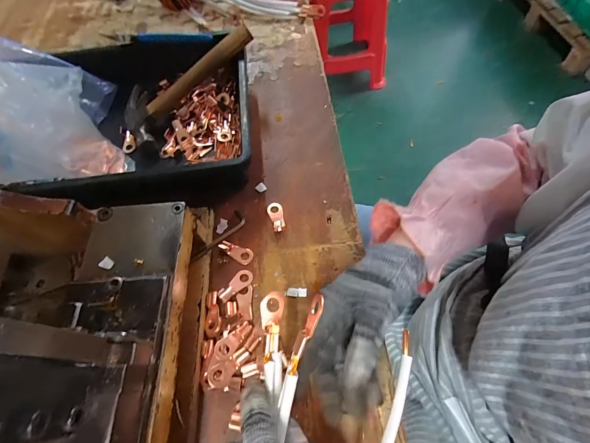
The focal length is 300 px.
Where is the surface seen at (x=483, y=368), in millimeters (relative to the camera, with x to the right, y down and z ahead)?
(163, 126, 261)

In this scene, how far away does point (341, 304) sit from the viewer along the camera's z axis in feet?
0.786

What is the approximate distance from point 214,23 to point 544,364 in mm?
691

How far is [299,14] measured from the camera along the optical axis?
21.63 inches

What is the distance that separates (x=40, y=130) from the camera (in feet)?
1.365

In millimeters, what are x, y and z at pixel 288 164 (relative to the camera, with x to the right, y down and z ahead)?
(-10, -77, 412)

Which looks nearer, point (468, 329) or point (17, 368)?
point (17, 368)

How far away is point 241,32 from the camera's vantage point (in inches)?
15.73

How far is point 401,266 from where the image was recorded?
243 millimetres

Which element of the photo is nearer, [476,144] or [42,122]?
[476,144]

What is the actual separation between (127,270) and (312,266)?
184mm

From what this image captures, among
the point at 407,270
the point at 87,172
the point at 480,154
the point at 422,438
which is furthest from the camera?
the point at 87,172

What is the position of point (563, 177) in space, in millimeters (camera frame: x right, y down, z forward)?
(212, -35, 239)

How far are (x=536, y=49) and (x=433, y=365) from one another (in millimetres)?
1341

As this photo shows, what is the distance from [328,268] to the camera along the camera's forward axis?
0.339m

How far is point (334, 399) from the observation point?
0.237 meters

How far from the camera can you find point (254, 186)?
0.394 m

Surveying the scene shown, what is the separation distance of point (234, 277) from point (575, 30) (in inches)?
58.61

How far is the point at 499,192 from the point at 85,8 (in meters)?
0.839

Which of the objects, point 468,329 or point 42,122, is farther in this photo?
point 42,122

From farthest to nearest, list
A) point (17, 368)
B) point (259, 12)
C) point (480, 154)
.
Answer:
point (259, 12)
point (480, 154)
point (17, 368)

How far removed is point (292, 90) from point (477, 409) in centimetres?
46.8

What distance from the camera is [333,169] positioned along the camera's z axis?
0.394 metres
